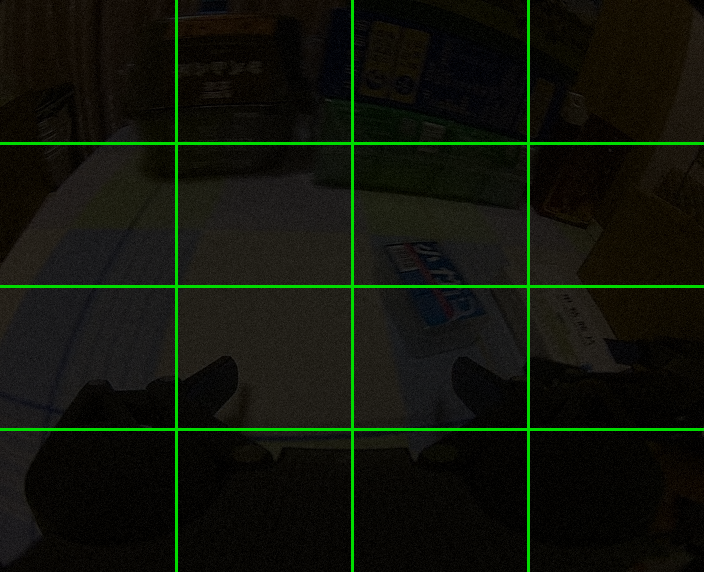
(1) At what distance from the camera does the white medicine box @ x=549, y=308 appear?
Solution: 8.6in
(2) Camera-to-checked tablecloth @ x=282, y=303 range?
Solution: 8.6in
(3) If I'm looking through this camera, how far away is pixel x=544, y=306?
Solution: 8.6in
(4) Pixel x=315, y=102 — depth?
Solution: 11.4in
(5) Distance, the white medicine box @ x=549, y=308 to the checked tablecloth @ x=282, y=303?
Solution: 7.9in
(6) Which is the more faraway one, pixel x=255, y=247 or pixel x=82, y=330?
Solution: Pixel x=255, y=247
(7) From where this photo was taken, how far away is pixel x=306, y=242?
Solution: 10.6in
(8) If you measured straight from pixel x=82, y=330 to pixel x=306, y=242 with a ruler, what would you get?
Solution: 7.4in
